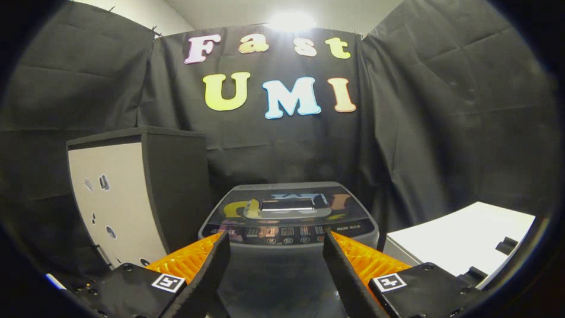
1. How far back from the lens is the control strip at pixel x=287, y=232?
Around 37.5 centimeters.
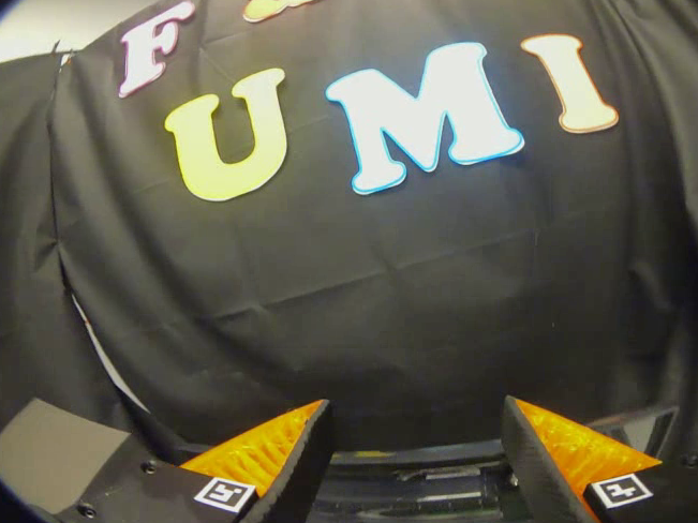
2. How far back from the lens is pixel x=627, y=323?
Around 65.0 centimeters.
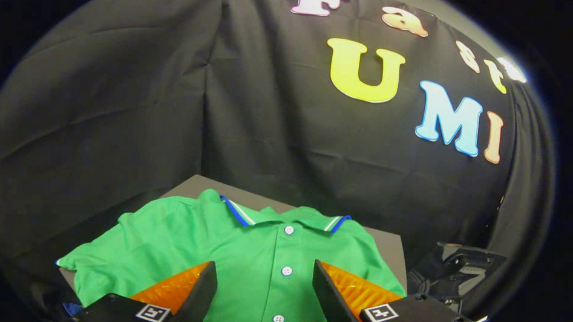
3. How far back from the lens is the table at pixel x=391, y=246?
Around 24.3 centimeters.
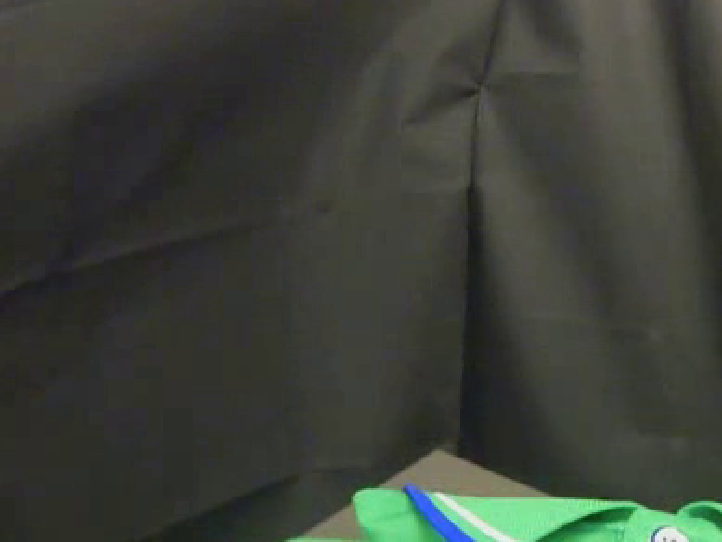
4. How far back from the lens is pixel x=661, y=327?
Around 71.1 centimeters.
